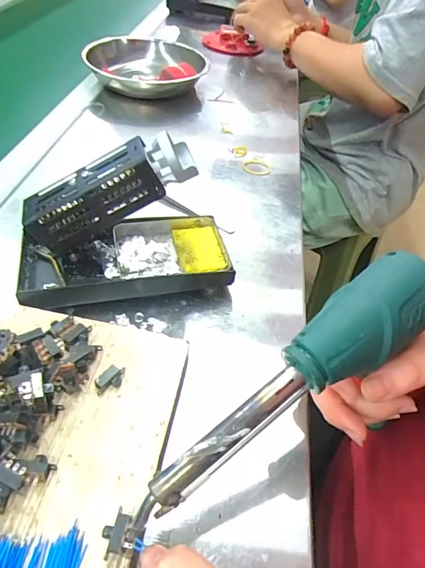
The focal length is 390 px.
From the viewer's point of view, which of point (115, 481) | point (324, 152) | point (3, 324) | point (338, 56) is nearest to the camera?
point (115, 481)

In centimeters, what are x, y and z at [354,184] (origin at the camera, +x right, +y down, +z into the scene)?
(26.9, -18.8, 74.3)

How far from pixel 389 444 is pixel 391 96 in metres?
0.498

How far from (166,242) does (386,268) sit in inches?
8.05

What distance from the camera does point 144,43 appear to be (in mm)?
631

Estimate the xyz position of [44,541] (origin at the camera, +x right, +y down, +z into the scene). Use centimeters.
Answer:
(-8.2, 12.5, 19.0)

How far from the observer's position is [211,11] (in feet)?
2.895

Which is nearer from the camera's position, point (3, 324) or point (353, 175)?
point (3, 324)

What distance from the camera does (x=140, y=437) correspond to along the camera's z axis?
22.9cm

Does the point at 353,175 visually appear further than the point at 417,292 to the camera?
Yes

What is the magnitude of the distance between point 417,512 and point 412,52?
54.5 centimetres

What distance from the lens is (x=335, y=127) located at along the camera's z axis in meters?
0.762

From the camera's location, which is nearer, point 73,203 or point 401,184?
point 73,203

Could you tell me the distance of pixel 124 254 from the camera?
336 millimetres

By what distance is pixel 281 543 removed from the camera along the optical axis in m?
0.212

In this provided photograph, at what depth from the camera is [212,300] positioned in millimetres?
329

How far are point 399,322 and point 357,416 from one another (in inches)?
3.10

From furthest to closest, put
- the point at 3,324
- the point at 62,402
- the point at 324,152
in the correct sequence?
1. the point at 324,152
2. the point at 3,324
3. the point at 62,402

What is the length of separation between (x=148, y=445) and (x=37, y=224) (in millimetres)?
162

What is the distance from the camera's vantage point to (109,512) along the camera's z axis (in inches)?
7.94

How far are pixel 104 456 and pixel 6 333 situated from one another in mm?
107

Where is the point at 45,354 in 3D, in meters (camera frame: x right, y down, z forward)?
(-0.106, 0.045, 0.249)

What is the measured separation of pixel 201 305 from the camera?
32.4 cm
